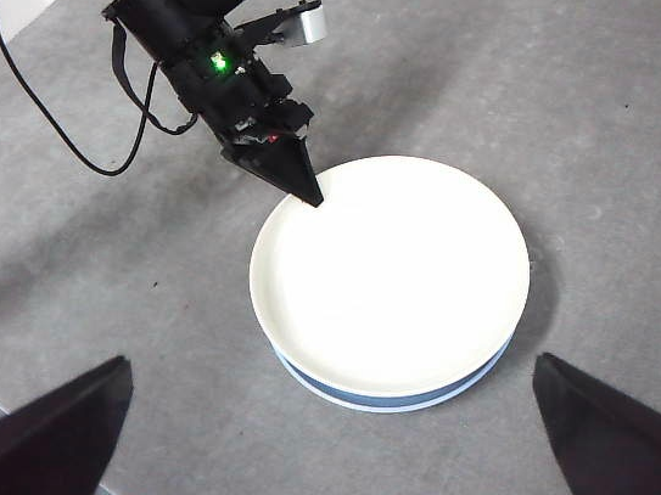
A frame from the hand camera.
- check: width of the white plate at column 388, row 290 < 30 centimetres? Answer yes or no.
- Yes
